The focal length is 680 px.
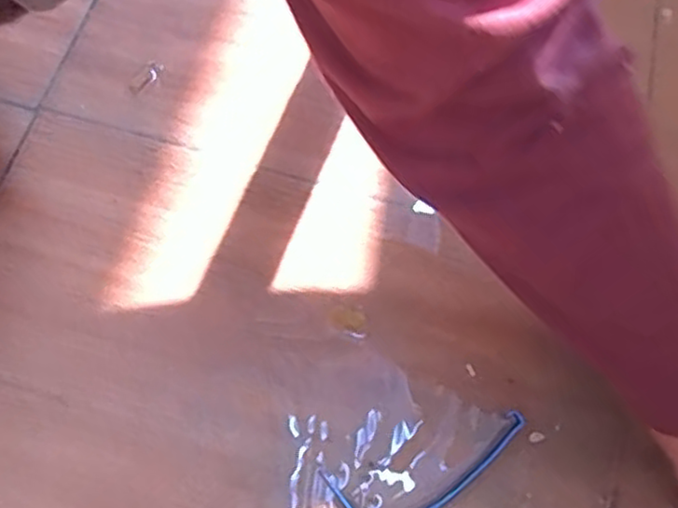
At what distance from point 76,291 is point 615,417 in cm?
31.8

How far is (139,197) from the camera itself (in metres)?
0.42

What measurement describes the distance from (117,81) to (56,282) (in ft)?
0.48

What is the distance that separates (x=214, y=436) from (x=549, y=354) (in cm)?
19.9

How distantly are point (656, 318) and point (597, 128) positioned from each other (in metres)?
0.09

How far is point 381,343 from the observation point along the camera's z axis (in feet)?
1.31

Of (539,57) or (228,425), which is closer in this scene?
(539,57)

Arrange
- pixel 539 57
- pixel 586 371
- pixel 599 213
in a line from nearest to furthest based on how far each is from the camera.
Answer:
1. pixel 539 57
2. pixel 599 213
3. pixel 586 371

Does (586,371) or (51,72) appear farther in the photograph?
(51,72)

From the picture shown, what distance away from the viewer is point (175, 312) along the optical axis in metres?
0.39

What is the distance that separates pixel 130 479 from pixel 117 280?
114mm

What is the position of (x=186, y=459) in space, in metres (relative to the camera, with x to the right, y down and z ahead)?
(-0.081, 0.110, 0.360)

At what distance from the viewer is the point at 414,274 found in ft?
1.37

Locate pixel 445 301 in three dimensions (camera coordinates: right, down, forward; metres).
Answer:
(0.064, 0.029, 0.414)

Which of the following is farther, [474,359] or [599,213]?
[474,359]

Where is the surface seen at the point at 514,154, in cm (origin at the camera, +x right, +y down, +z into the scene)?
(7.1, -4.0, 28.0)

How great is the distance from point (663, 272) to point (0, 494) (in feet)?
1.10

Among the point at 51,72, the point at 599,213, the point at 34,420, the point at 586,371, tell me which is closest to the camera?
the point at 599,213

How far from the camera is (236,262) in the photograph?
0.41 meters

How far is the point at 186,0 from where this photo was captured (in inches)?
19.12

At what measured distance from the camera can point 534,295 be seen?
32.8 centimetres

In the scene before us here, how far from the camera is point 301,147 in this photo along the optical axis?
0.44 metres

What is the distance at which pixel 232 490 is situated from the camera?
356 mm
